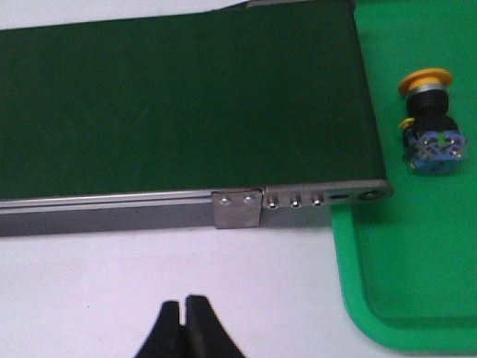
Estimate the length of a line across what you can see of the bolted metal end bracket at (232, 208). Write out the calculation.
True size: about 3.3 cm
Edges: (212, 208), (261, 208)
Apparent size = 261 - 212 = 49 px
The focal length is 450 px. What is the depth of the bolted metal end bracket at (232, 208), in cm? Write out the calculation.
Depth = focal length * true size / apparent size = 450 * 3.3 / 49 = 30.3 cm
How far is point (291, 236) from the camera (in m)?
0.344
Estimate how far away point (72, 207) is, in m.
0.304
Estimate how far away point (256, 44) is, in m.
0.330
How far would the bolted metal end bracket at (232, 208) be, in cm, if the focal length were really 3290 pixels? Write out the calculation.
Depth = focal length * true size / apparent size = 3290 * 3.3 / 49 = 221.6 cm
